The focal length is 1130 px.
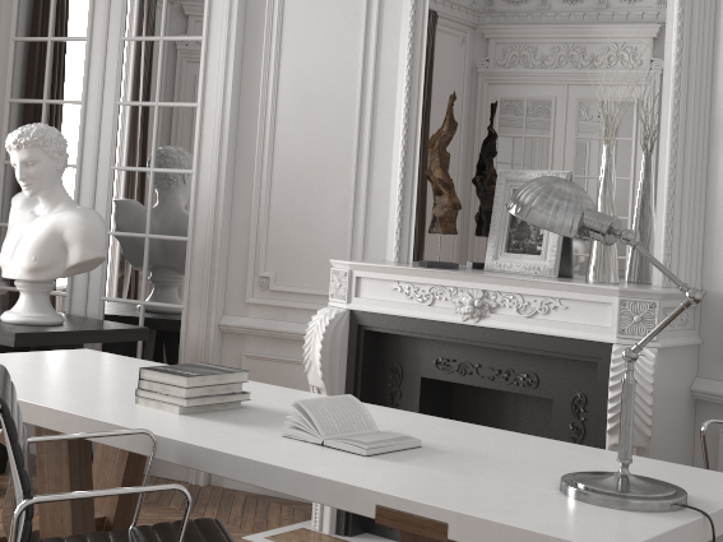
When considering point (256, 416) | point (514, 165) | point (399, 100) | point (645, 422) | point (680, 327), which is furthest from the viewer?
point (399, 100)

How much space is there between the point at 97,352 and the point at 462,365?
4.73 feet

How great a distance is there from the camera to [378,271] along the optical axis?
4.70 m

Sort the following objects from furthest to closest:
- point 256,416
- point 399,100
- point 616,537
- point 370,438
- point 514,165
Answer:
point 399,100
point 514,165
point 256,416
point 370,438
point 616,537

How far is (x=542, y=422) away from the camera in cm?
467

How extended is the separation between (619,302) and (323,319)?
1311mm

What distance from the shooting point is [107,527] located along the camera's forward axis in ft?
13.2

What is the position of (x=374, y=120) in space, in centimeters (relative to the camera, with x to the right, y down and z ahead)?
(6, -70, 523)

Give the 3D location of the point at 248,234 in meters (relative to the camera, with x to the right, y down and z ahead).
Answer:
(-0.55, -0.18, 5.48)

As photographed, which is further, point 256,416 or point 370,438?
point 256,416

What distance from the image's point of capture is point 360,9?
5.24 meters

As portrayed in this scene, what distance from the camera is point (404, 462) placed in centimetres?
272

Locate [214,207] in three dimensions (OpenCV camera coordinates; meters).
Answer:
(-0.71, -0.31, 5.45)

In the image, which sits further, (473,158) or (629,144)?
(473,158)

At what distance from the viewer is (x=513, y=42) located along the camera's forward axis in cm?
476

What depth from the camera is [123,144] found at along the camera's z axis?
568 centimetres

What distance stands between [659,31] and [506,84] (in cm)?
70

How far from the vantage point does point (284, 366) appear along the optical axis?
5.41 metres

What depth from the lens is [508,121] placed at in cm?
477

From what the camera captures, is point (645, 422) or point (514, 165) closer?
point (645, 422)

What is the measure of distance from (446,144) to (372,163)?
1.97ft

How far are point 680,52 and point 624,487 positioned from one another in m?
2.32

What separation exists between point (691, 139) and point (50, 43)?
3.35 metres
